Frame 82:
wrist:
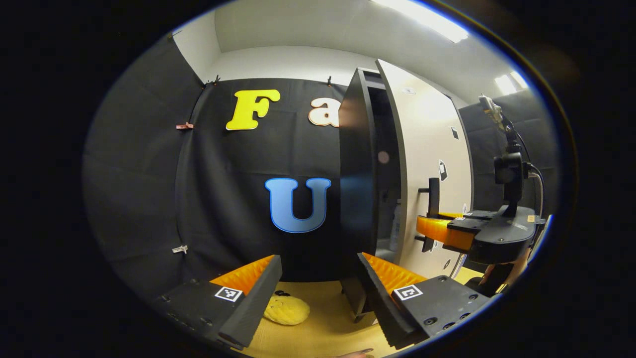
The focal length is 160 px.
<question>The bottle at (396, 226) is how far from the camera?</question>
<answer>462 mm.</answer>
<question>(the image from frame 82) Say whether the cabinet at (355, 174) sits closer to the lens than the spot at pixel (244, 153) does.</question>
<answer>Yes.</answer>
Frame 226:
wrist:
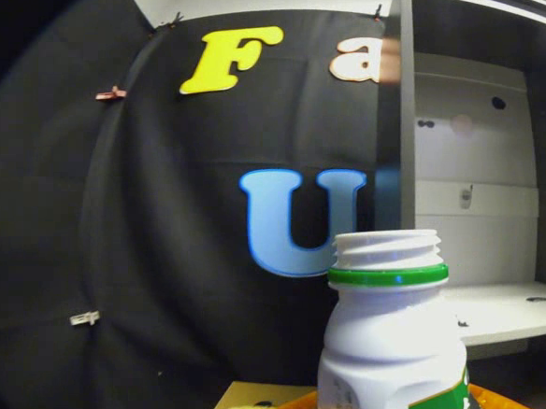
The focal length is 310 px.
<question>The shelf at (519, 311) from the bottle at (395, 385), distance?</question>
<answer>406 mm.</answer>
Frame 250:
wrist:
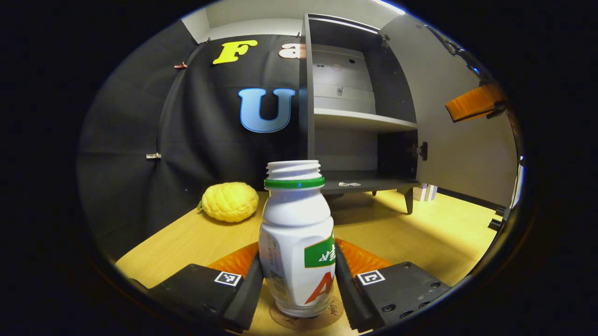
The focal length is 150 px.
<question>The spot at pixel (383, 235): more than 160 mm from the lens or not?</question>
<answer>Yes.</answer>
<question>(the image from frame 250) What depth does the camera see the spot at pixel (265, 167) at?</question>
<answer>784 mm.</answer>
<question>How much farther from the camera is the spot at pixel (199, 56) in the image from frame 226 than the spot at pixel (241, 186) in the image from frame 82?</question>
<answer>154 mm.</answer>
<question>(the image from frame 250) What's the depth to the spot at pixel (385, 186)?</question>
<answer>369 mm.</answer>
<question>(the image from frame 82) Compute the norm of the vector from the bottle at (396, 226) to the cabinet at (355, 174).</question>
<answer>251 mm.</answer>
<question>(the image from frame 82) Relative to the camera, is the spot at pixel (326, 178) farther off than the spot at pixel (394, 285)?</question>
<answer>Yes.</answer>
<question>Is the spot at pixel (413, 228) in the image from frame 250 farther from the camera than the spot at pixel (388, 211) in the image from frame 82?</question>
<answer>No.</answer>
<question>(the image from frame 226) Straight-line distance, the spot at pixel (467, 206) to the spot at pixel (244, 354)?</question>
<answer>717 mm.</answer>
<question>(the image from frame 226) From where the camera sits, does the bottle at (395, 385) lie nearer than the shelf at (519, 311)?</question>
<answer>Yes.</answer>
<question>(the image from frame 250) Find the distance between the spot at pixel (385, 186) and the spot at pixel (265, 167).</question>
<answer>597 mm.</answer>
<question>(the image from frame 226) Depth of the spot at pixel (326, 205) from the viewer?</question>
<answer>749 mm.</answer>
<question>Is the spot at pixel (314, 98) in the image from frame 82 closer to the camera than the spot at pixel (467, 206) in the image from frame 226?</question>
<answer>No.</answer>
